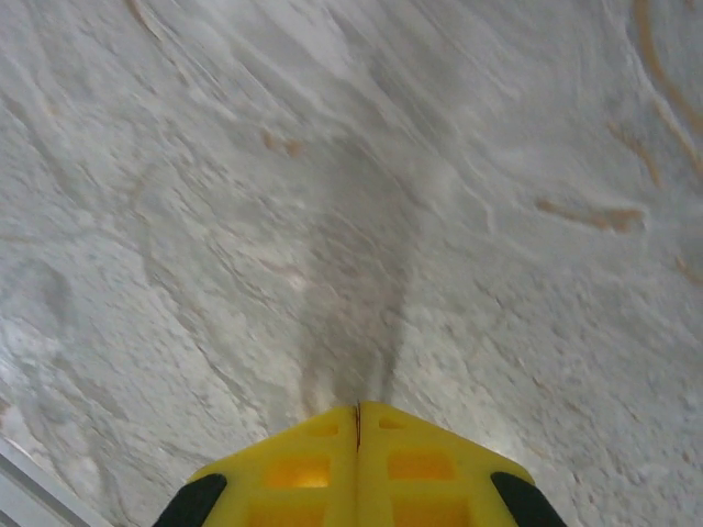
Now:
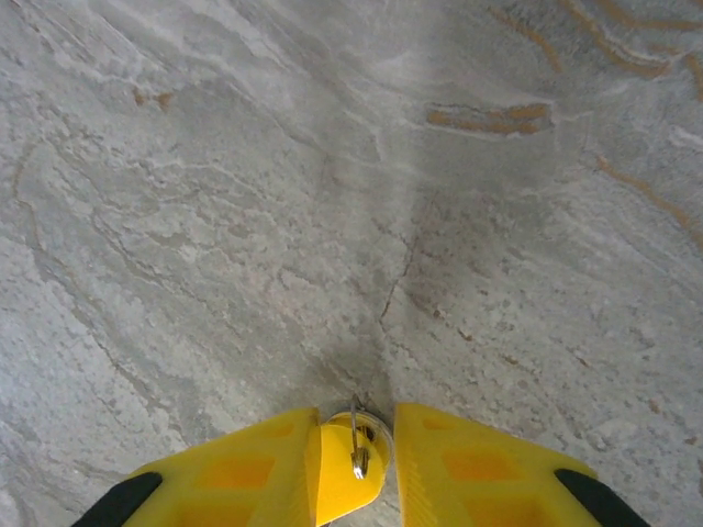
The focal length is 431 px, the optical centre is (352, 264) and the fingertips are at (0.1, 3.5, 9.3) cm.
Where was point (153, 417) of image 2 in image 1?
[242, 414]
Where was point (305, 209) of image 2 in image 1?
[414, 262]
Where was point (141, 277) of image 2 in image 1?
[248, 296]
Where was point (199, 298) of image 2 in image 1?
[302, 322]
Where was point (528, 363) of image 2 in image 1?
[588, 411]
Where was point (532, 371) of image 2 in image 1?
[589, 417]
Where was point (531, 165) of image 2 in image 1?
[619, 257]
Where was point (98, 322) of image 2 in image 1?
[200, 328]
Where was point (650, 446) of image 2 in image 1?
[677, 486]
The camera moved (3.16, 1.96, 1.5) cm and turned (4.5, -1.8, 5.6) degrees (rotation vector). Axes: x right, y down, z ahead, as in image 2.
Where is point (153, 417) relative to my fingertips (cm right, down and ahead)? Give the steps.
Same point in image 1: (242, 414)
Lens distortion: small
With the camera's turn undone = (242, 414) rotated by (-4.5, 1.8, -5.6) degrees = (270, 462)
Disparity in x = 270 - 153 = 117 px
Pixels from centre = 270 - 352 = -82 px
Depth = (focal length × move right - pixels from centre × move ahead) / disparity = (431 × 3.16 - (-82) × 1.5) / 117 = (1361.96 - (-123)) / 117 = 1484.96 / 117 = 12.7 cm
Right of the camera ≈ -5.9 cm
Down from the camera ≈ 4.6 cm
Offset = (right, down, depth) - fingertips = (-5.9, 4.6, 12.7) - (0.1, 3.5, 9.3) = (-6.0, 1.1, 3.4) cm
Between the fingers? no
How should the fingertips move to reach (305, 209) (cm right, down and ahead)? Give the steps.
Same point in image 1: (414, 262)
Lens distortion: small
With the camera's turn undone = (414, 262) rotated by (-4.5, 1.8, -5.6) degrees = (429, 289)
Disparity in x = 429 - 305 = 124 px
Pixels from centre = 429 - 352 = 77 px
Depth = (focal length × move right - pixels from centre × move ahead) / disparity = (431 × 3.16 - 77 × 1.5) / 124 = (1361.96 - 115.5) / 124 = 1246.46 / 124 = 10.1 cm
Right of the camera = (x - centre x) × depth / focal length = (305 - 352) × 10.1 / 431 = -1.1 cm
Down from the camera = (y - centre y) × depth / focal length = (209 - 264) × 10.1 / 431 = -1.3 cm
Offset = (right, down, depth) - fingertips = (-1.1, -1.3, 10.1) - (0.1, 3.5, 9.3) = (-1.2, -4.8, 0.8) cm
Between the fingers? no
